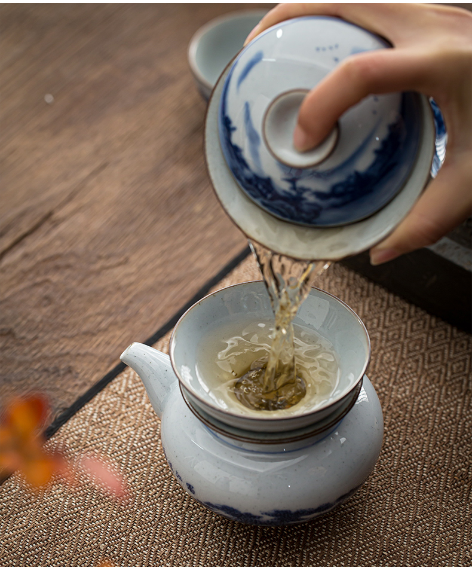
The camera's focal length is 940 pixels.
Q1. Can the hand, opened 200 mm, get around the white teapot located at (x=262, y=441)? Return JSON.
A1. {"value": true}

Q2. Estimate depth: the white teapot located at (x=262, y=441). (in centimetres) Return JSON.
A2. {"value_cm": 38}

